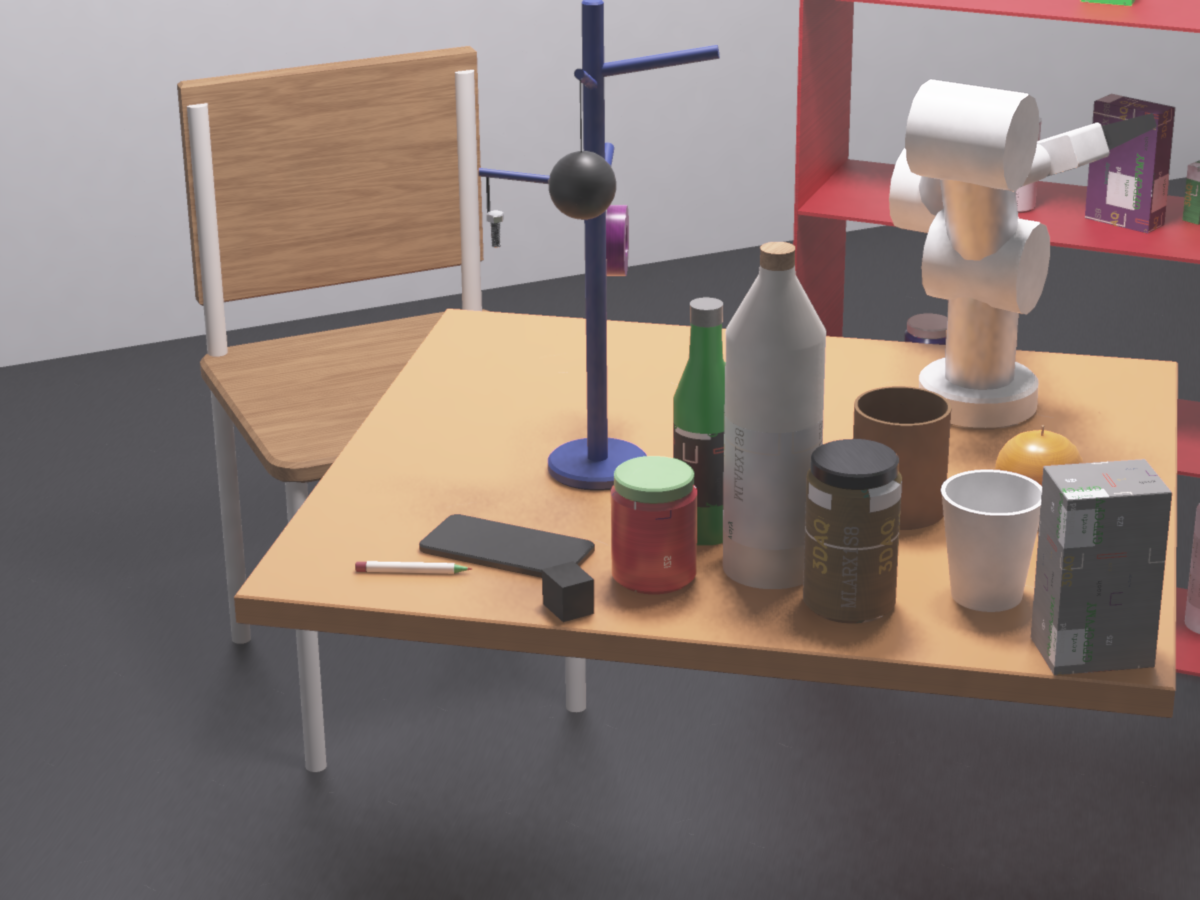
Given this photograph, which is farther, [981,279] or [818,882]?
[818,882]

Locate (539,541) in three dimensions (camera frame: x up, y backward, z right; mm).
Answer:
(-85, -2250, -56)

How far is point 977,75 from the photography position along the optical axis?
5.122 m

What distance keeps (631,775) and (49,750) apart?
79.9cm

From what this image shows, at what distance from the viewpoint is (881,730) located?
10.926ft

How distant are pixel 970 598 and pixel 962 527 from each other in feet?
0.239

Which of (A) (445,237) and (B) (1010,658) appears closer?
(B) (1010,658)

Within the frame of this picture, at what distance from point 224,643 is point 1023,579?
171.7 centimetres

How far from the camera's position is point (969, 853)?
3062mm

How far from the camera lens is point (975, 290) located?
243.8cm

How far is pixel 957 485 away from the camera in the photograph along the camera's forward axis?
84.75 inches

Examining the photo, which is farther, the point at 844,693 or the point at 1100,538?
the point at 844,693

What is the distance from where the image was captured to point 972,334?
97.14 inches

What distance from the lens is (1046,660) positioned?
2.051 metres

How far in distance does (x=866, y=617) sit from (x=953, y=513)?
0.388ft

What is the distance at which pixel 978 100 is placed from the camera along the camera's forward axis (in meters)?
2.321

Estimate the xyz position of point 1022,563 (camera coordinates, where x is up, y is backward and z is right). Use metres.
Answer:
(-0.100, -2.119, 0.371)
